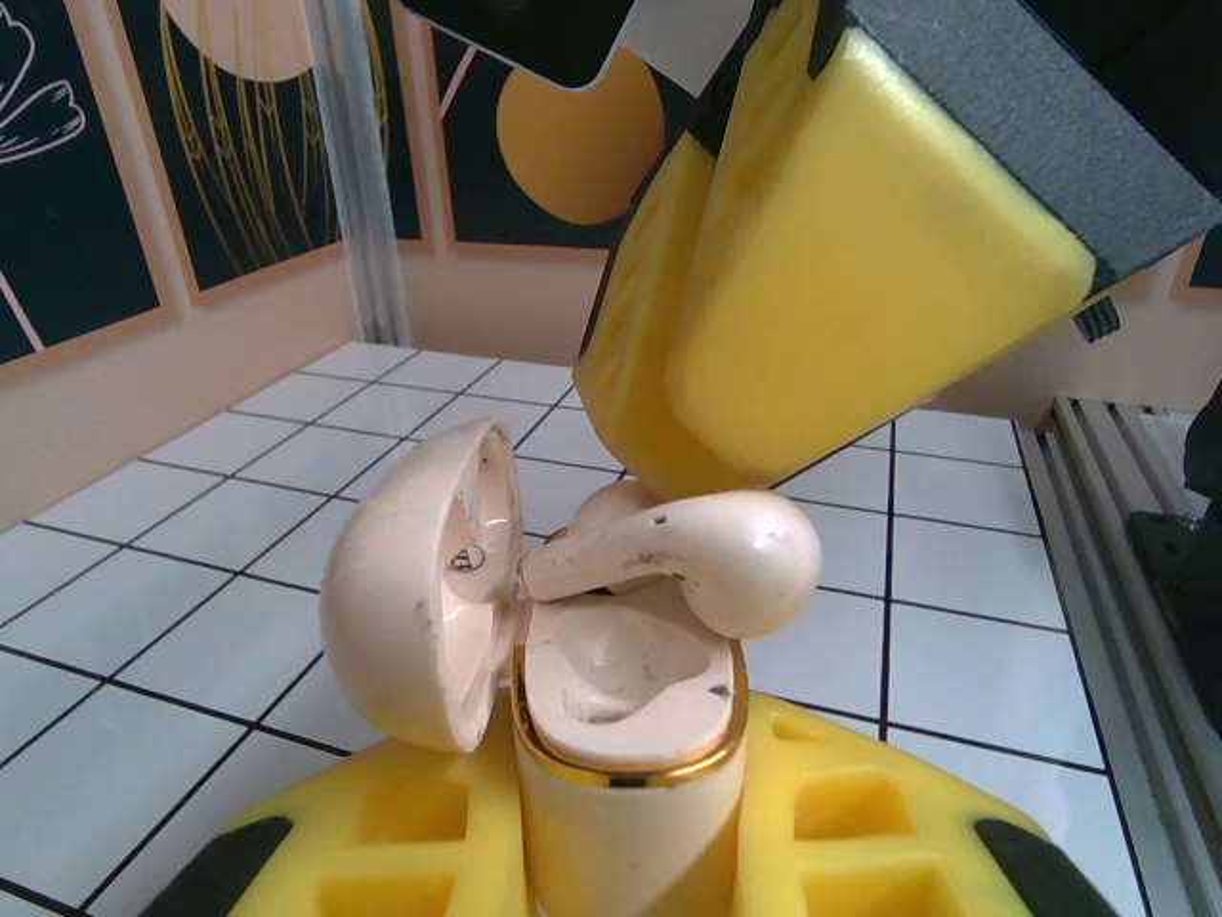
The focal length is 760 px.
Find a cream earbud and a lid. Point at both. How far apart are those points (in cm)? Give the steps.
Cream earbud: pixel (745, 554), depth ≈ 7.3 cm
Lid: pixel (422, 619), depth ≈ 7.0 cm
Gap in the image plane ≈ 3.1 cm
Depth gap = 7.3 - 7.0 = 0.3 cm
Total distance = √(gap in the image plane² + depth gap²) = √(3.1² + 0.3²) = 3.1 cm
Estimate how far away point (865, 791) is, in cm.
7.9
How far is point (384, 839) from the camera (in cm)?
7.6
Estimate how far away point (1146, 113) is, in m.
0.098
